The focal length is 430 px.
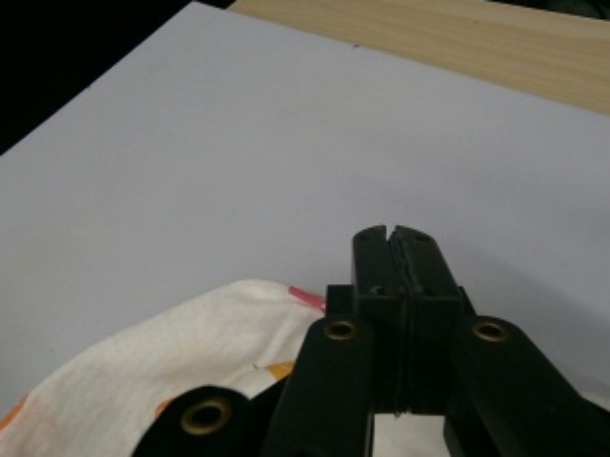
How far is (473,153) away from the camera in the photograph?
7.85 inches

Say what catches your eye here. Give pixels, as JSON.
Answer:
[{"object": "cloth", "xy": [175, 369]}]

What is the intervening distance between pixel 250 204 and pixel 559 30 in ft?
0.730

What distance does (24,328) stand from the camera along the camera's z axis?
244mm

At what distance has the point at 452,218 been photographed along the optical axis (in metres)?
0.185

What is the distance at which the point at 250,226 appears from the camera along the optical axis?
0.740 feet

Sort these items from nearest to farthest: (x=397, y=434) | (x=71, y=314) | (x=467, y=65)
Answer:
(x=397, y=434) → (x=71, y=314) → (x=467, y=65)

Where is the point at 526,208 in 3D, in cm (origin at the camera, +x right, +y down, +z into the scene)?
(9.5, -0.8, 17.4)

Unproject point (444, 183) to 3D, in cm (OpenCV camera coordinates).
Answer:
(6.6, -2.1, 19.6)

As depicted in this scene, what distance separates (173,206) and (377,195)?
122 mm

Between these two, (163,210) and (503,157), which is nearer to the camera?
(503,157)

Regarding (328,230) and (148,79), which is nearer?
(328,230)

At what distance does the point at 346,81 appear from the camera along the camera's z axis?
0.264 metres

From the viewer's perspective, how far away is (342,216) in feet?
0.681

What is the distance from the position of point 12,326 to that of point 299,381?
0.246 meters

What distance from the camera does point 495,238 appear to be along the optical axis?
0.172 meters

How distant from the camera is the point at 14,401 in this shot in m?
0.218

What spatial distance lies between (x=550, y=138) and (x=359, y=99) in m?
0.108
